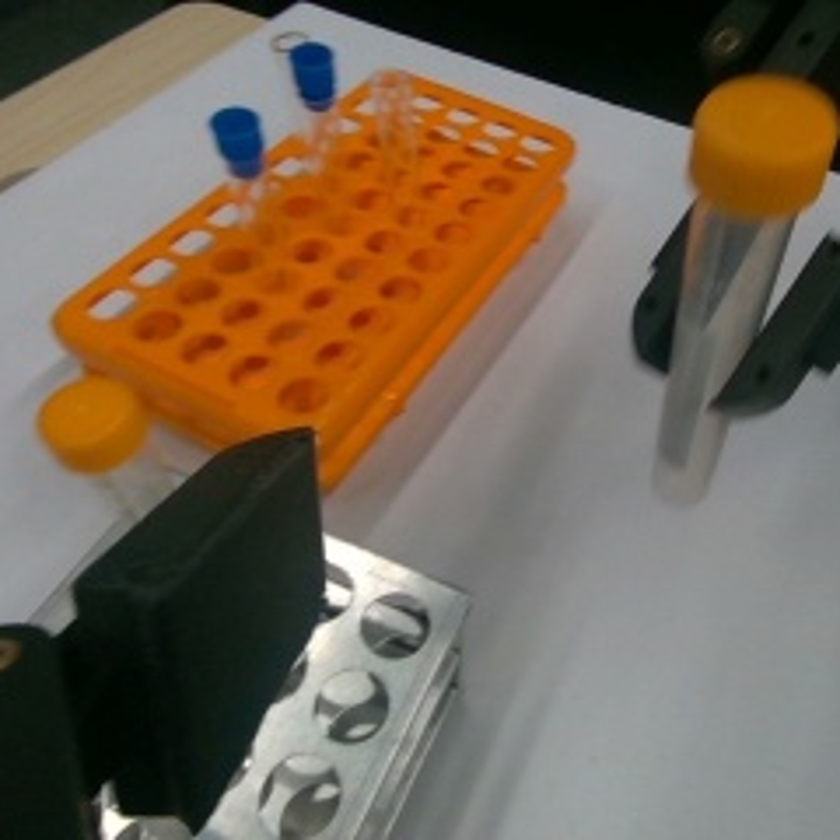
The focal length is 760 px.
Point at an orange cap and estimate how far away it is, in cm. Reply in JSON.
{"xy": [92, 414], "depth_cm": 17.0}
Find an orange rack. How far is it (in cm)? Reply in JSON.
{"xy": [274, 323], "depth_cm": 29.8}
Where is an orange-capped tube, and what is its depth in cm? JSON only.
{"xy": [757, 194], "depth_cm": 11.3}
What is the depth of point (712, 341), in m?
0.151
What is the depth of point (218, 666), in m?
0.070
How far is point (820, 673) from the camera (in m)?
0.288
